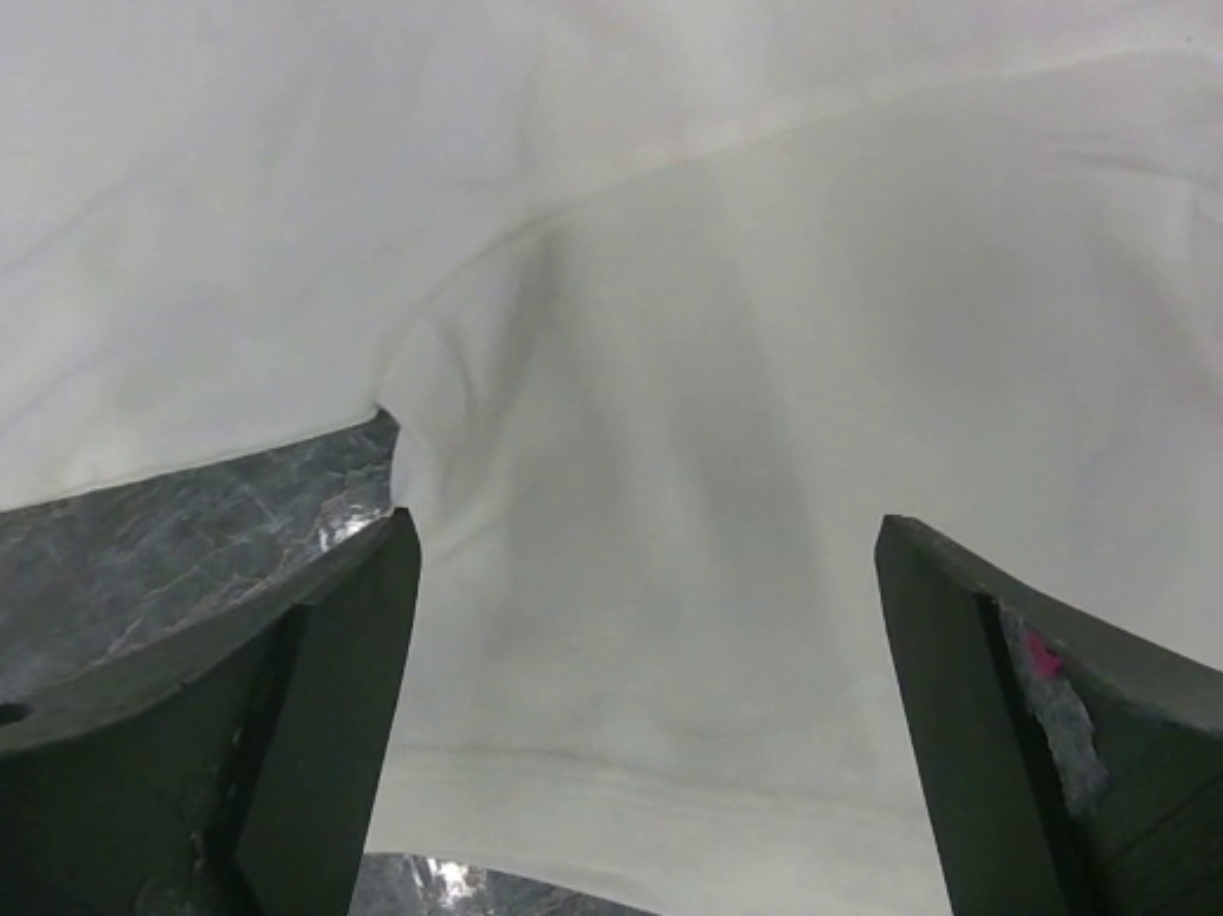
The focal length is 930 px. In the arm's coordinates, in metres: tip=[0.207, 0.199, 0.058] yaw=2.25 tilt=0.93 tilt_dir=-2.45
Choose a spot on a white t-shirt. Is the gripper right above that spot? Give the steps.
White t-shirt: pixel (749, 199)
Spot straight below the gripper: (653, 526)
Gap right in the picture ≈ 0.022 m
Gap up in the picture ≈ 0.071 m
Picture right, in the arm's axes = (cos(yaw), sin(yaw)) = (cos(2.25), sin(2.25)) = (-0.628, 0.778)
Picture up, in the arm's axes = (-sin(yaw), cos(yaw)) = (-0.778, -0.628)
Move = gap right * picture right + gap up * picture up = 0.022 * (-0.628, 0.778) + 0.071 * (-0.778, -0.628) = (-0.069, -0.027) m
Target = tip + move = (0.207, 0.199) + (-0.069, -0.027) = (0.138, 0.172) m
Length of the move = sqrt((-0.069)^2 + (-0.027)^2) = 0.074 m
Lined up (within 0.02 m)? 0.074 >= 0.02, so no
